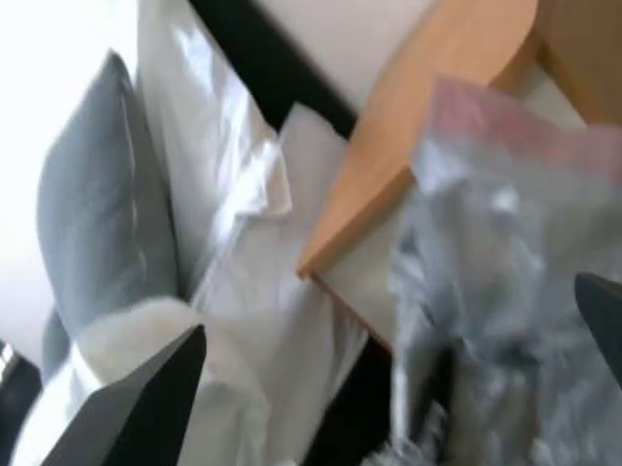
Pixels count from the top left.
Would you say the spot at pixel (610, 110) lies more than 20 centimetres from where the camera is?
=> Yes.
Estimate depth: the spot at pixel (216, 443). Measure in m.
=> Roughly 0.519 metres.
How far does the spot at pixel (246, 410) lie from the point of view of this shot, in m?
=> Roughly 0.538 metres.
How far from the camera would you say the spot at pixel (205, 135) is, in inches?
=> Roughly 29.9 inches.
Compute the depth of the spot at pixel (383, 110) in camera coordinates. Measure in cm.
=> Roughly 60.9 centimetres.
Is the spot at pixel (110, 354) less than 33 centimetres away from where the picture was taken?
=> No.
